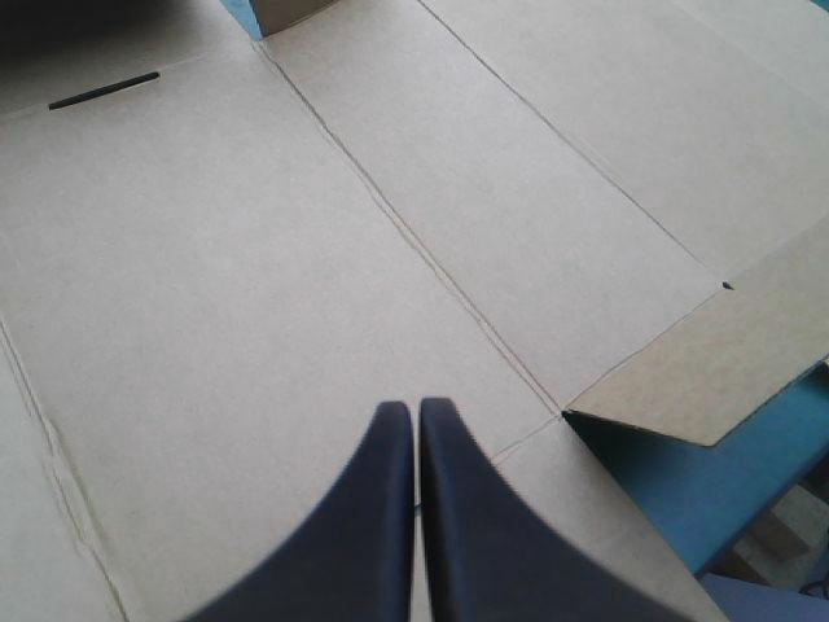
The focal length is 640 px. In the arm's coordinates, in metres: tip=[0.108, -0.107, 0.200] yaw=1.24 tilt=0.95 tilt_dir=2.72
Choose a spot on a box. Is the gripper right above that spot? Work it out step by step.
Box: pixel (259, 285)
Where the gripper would land: (368, 581)
Error right in the image: about -0.057 m
Error up in the image: about 0.135 m
Image right, in the arm's axes = (cos(yaw), sin(yaw)) = (cos(1.24), sin(1.24)) = (0.325, 0.946)
Image up, in the arm's axes = (-sin(yaw), cos(yaw)) = (-0.946, 0.325)
Move = error right * image right + error up * image up = -0.057 * (0.325, 0.946) + 0.135 * (-0.946, 0.325) = (-0.146, -0.010) m
Target = tip + move = (0.108, -0.107) + (-0.146, -0.010) = (-0.038, -0.117) m
Distance to move = sqrt((-0.146)^2 + (-0.010)^2) = 0.146 m
Lined up (within 0.02 m)? 0.146 >= 0.02, so no
